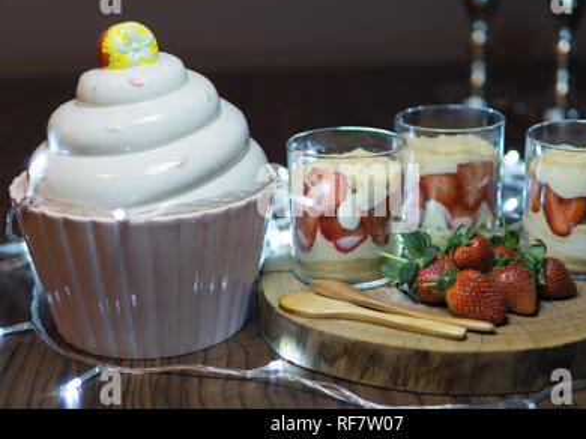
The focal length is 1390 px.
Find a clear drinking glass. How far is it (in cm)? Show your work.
Pixel: (344, 202)
Edge pixels: (338, 278), (349, 127)
Span in the image = sqrt((349 - 338)^2 + (278 - 127)^2) = 151 px
Real span ≈ 10.0 cm
Depth = focal length * real span / span in the image = 1390 * 10.0 / 151 = 92.1 cm
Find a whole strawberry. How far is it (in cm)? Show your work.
Pixel: (549, 274)
Edge pixels: (529, 247), (567, 296)
Span in the image = sqrt((567 - 529)^2 + (296 - 247)^2) = 62 px
Real span ≈ 4.0 cm
Depth = focal length * real span / span in the image = 1390 * 4.0 / 62 = 89.7 cm
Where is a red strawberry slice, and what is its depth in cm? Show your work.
Pixel: (562, 211)
Edge pixels: (544, 190), (576, 224)
Span in the image = sqrt((576 - 544)^2 + (224 - 190)^2) = 47 px
Real span ≈ 3.1 cm
Depth = focal length * real span / span in the image = 1390 * 3.1 / 47 = 91.7 cm
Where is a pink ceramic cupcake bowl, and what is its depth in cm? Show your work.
Pixel: (148, 275)
Edge pixels: (39, 275), (256, 275)
Span in the image = 256 - 39 = 217 px
Real span ≈ 13.5 cm
Depth = focal length * real span / span in the image = 1390 * 13.5 / 217 = 86.5 cm
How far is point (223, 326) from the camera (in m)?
0.91
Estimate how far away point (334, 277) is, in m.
0.93
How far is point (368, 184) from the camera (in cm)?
90.6
